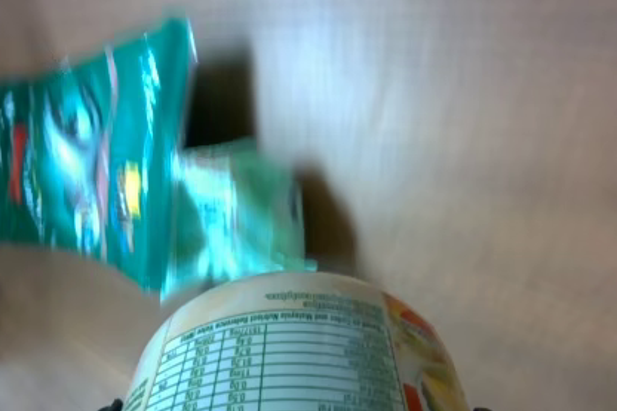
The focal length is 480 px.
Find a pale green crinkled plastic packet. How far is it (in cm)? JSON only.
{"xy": [236, 196], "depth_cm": 21.7}
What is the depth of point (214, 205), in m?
0.229
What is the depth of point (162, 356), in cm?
8.3
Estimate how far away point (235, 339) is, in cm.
7.8
